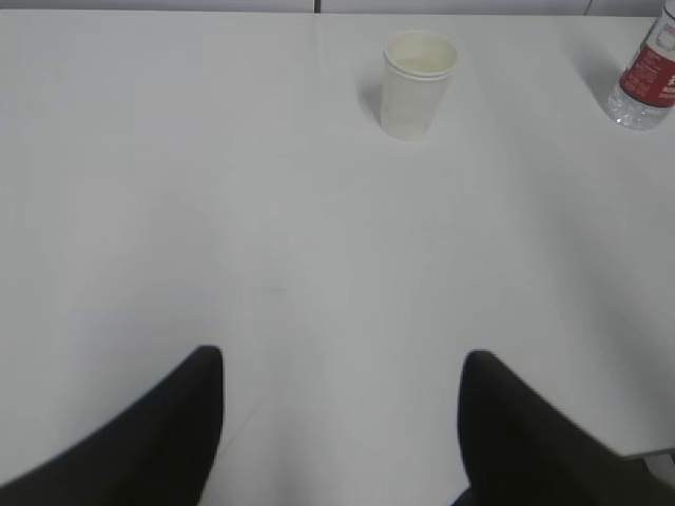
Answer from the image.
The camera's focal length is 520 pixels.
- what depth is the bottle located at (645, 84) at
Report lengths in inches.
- 20.9 in
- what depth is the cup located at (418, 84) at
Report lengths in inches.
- 18.8 in
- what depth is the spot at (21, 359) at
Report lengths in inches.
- 14.0 in
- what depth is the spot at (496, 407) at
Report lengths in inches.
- 3.8 in
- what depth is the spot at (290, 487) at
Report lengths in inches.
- 12.6 in
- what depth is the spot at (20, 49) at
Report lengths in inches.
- 22.5 in
